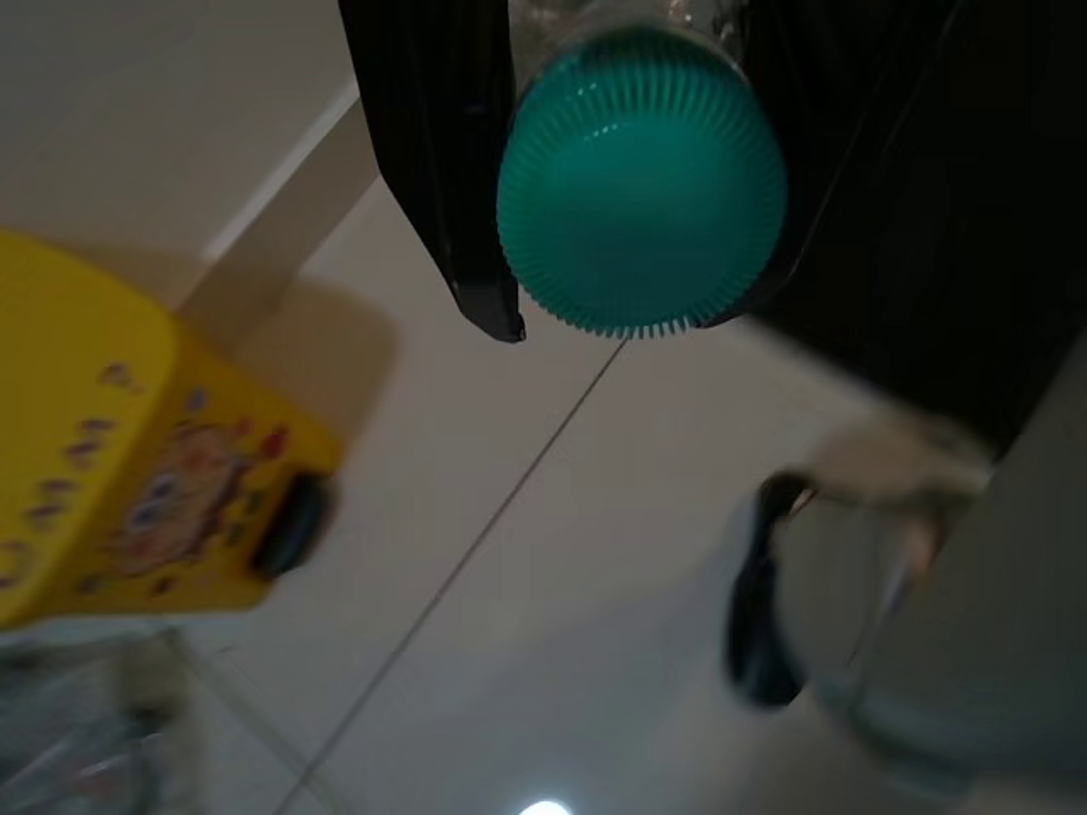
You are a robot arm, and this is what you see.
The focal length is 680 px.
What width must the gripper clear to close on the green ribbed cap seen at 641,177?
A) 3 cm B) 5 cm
A)
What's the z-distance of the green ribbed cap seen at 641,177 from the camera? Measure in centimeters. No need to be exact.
6 cm
